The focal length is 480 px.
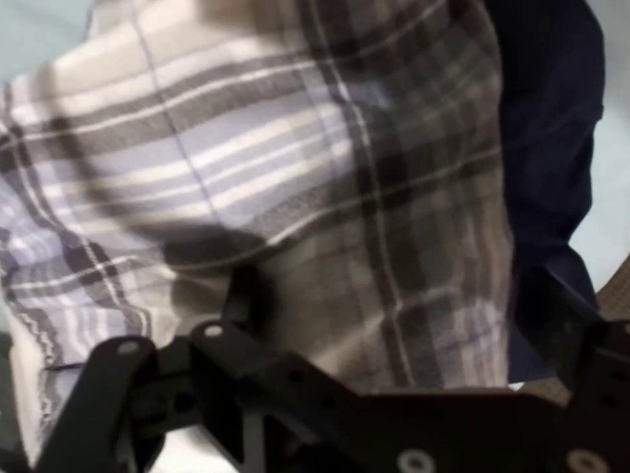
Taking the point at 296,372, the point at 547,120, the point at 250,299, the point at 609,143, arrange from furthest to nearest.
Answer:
the point at 609,143 > the point at 547,120 > the point at 250,299 > the point at 296,372

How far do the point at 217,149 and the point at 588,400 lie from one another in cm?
10.7

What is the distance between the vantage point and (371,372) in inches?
5.74

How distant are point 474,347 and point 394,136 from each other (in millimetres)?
70

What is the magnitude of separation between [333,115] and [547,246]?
0.385 ft

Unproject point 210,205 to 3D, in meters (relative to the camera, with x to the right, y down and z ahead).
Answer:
(-0.031, -0.009, 0.141)

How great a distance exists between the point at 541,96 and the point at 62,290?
0.182 meters

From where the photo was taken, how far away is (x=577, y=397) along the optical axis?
3.41 inches

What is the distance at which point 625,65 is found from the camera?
0.840ft

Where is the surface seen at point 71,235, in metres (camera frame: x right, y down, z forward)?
(-0.073, 0.000, 0.143)

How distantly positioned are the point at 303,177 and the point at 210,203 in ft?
0.093

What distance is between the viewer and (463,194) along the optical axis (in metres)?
0.150

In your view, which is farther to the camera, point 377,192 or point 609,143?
point 609,143

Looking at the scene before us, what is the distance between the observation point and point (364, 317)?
0.480 feet

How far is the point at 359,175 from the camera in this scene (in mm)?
141

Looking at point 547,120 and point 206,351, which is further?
point 547,120

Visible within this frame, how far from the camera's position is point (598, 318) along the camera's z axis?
0.129 metres

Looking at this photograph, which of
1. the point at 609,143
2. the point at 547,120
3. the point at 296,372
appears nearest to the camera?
the point at 296,372

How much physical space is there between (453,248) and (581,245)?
18.0cm

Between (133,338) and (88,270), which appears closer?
(133,338)

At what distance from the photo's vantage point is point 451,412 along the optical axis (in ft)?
0.299

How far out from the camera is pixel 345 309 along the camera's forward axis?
5.74 inches

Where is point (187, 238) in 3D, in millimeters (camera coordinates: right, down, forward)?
(-38, 1, 143)
